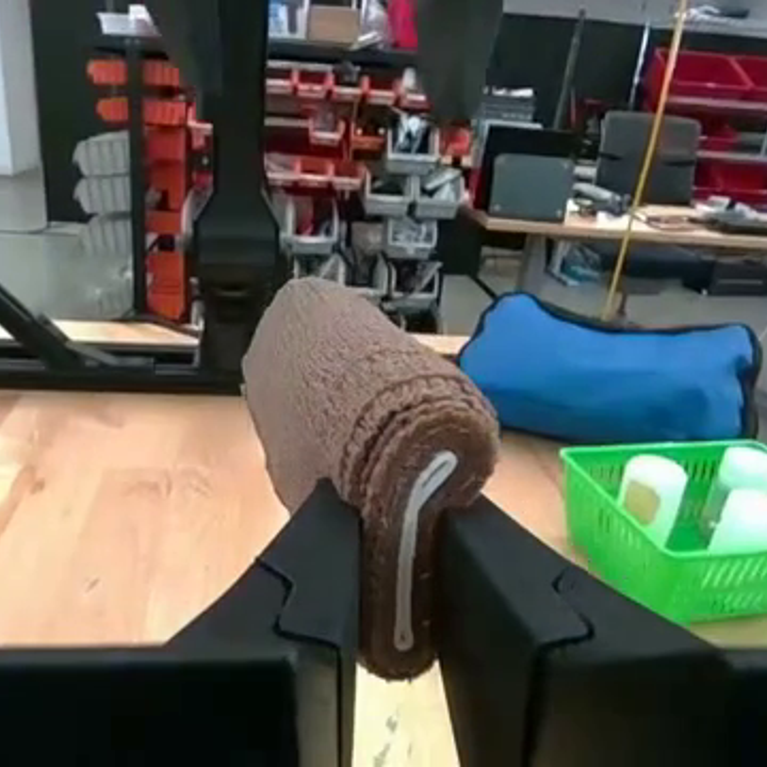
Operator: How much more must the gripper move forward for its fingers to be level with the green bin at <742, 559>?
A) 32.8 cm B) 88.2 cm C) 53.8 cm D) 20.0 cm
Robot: D
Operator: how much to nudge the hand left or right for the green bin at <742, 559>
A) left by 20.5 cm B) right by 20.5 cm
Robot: B
